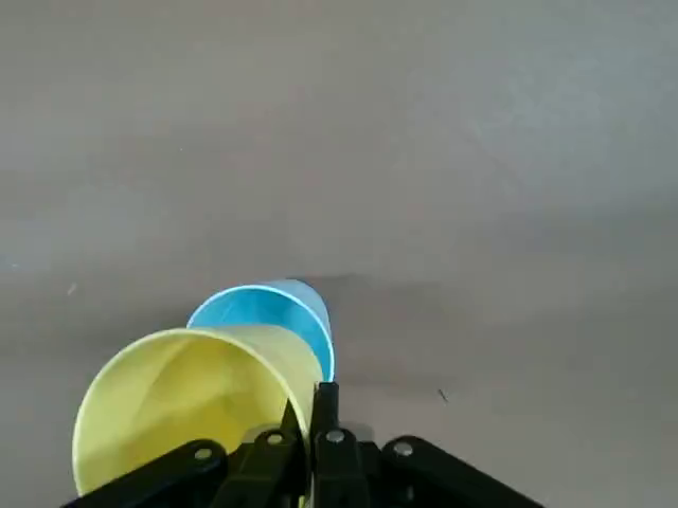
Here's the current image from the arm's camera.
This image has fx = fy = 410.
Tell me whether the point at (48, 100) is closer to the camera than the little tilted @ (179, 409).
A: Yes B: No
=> B
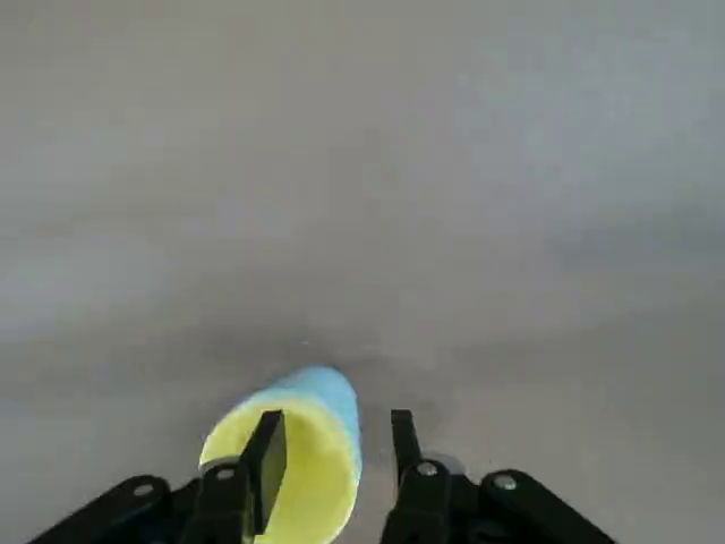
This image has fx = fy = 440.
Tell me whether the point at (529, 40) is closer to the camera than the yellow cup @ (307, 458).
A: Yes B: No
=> B
